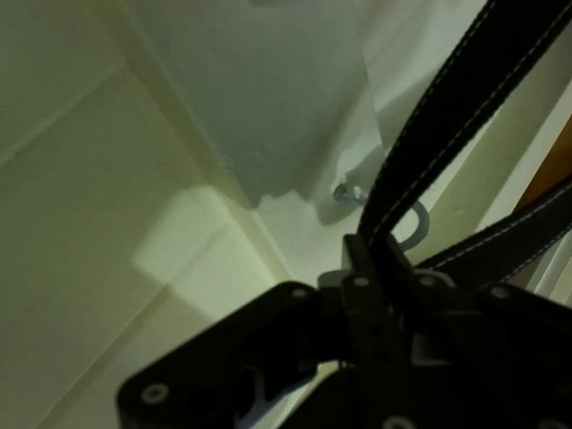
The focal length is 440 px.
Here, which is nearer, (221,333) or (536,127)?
(221,333)

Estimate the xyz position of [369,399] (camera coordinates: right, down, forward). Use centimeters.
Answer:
(1.4, 3.1, 7.4)

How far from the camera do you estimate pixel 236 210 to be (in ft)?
0.640

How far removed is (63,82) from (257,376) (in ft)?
0.342

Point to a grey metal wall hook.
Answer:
[421, 225]

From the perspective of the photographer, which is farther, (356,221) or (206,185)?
(356,221)

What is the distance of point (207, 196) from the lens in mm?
191

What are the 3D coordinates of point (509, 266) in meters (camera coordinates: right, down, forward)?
(0.099, 0.023, 0.193)

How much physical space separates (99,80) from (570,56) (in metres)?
0.489

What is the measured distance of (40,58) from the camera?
12.7 centimetres

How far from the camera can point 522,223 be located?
7.63 inches

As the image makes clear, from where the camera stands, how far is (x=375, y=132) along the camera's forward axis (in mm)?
234

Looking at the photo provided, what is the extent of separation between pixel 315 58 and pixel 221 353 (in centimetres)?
13.0

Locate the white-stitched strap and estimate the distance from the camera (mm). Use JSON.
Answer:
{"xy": [457, 102], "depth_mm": 143}

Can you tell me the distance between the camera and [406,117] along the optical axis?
0.299 metres

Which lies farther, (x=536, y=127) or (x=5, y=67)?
(x=536, y=127)

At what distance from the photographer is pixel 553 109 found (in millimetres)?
425

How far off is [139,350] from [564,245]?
1422 mm

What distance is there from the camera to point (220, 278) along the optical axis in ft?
0.716
